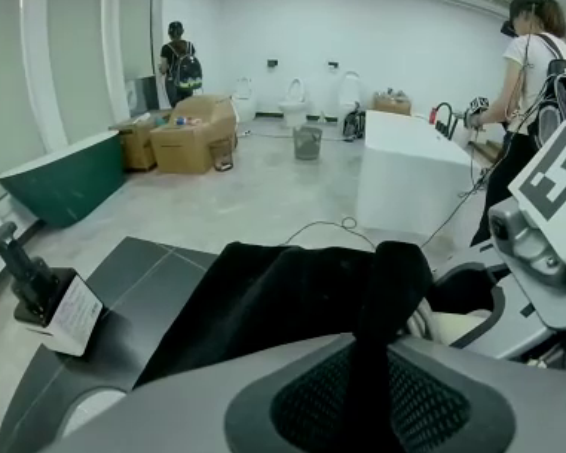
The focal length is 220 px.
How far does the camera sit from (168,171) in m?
2.45

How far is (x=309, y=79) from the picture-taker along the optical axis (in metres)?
3.70

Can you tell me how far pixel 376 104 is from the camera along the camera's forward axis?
2927mm

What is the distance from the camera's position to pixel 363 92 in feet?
11.36

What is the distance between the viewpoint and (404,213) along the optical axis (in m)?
1.39

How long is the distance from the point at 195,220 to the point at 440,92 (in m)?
4.11

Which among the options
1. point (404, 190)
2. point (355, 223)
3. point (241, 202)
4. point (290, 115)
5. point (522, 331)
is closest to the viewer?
point (522, 331)

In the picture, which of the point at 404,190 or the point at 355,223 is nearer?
the point at 404,190

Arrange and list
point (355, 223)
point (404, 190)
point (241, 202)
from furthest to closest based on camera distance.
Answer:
point (241, 202) → point (355, 223) → point (404, 190)

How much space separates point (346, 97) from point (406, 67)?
1176 mm

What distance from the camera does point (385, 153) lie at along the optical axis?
120.7cm

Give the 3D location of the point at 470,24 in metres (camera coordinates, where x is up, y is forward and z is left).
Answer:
(3.464, 2.054, -2.718)

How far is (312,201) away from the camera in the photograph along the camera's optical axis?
6.121ft

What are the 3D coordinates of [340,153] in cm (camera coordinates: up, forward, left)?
(92.3, 269.1, -68.8)

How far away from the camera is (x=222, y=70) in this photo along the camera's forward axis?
13.271 feet

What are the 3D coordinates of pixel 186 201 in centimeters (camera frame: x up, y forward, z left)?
(20.8, 198.0, 82.6)

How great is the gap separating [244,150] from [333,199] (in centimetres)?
152.5

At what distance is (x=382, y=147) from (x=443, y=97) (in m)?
3.20

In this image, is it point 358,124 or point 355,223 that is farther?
point 358,124

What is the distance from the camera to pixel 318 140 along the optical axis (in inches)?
94.72

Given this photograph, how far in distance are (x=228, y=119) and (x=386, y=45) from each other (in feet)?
9.51

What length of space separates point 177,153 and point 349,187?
1.76 metres

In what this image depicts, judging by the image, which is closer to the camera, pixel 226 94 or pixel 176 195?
pixel 176 195
